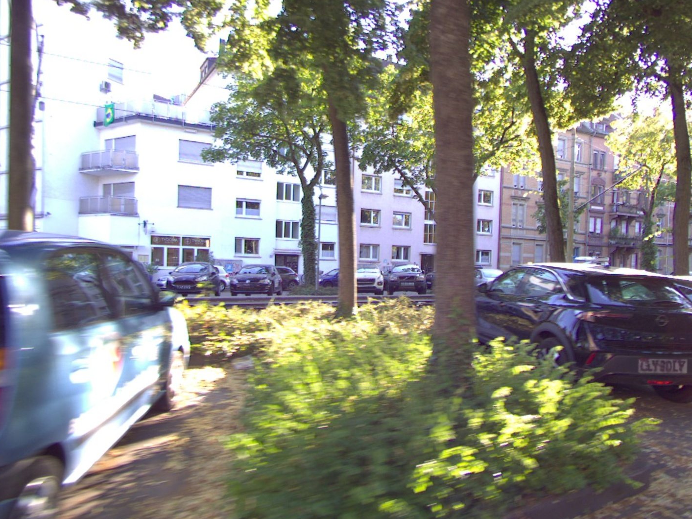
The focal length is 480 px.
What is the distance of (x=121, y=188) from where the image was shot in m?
31.7

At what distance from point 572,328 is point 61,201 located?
33.0 meters

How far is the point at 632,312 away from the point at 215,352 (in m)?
4.91

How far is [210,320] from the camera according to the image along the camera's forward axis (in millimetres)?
7050

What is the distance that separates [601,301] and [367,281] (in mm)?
17078

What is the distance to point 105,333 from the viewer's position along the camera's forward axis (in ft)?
9.35

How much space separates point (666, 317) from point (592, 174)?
5567 centimetres

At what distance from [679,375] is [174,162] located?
3165 centimetres

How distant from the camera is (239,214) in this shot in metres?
34.5

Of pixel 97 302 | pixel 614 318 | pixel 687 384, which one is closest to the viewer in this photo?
pixel 97 302

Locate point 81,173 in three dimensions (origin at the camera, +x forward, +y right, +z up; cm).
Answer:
(3169, -1795, 566)

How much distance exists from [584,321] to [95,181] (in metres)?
34.3

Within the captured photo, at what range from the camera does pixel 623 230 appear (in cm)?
5717

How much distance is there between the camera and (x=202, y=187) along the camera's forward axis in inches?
1310

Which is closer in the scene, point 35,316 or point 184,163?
point 35,316

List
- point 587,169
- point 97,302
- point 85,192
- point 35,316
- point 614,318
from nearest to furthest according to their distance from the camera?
point 35,316 < point 97,302 < point 614,318 < point 85,192 < point 587,169

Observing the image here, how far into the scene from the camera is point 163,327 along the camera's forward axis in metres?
4.03

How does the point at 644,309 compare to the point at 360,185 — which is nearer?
the point at 644,309

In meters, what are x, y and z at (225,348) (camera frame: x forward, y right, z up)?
(6.23, -1.60, -1.13)

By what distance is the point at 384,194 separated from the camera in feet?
135

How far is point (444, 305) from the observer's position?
11.2 feet

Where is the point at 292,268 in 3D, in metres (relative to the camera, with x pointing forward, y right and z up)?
(37.15, -4.17, -0.67)

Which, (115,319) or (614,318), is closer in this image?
(115,319)
